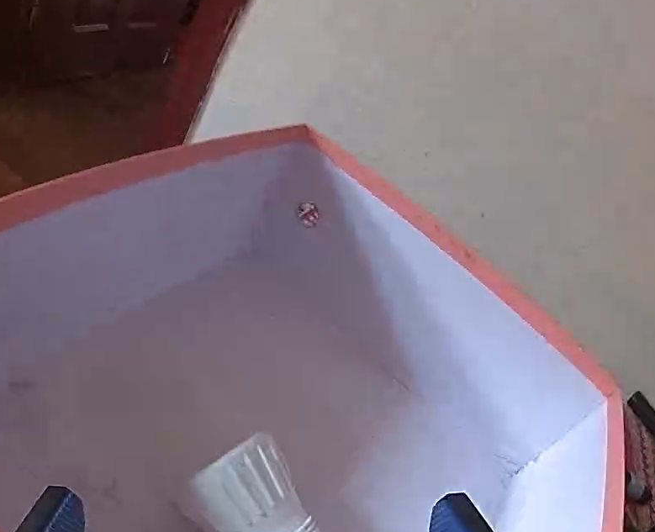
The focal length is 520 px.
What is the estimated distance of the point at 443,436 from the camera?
0.372 metres

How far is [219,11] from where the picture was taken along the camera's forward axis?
71.7 centimetres

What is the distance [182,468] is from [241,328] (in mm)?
121

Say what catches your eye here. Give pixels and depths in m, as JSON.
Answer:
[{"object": "orange box", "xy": [470, 271], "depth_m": 0.342}]

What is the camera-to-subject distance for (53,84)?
4.743 feet

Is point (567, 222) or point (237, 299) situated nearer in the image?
point (237, 299)

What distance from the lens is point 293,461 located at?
0.984ft

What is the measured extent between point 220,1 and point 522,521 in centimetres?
76.3

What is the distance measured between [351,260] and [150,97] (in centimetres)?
153.3

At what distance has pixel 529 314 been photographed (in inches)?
13.36

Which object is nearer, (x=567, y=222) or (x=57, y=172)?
(x=567, y=222)

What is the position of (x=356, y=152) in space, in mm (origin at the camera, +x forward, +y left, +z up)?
(732, -44, 164)

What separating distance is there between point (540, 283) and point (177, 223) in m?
0.550

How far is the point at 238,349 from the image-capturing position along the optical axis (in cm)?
34.7

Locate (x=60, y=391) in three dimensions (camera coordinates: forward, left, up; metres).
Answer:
(0.257, 0.151, -0.068)

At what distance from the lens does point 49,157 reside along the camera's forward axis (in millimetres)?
1136

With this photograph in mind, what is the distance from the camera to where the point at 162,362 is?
308mm

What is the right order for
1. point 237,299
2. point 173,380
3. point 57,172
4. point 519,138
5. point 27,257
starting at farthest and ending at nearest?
point 57,172
point 519,138
point 237,299
point 173,380
point 27,257
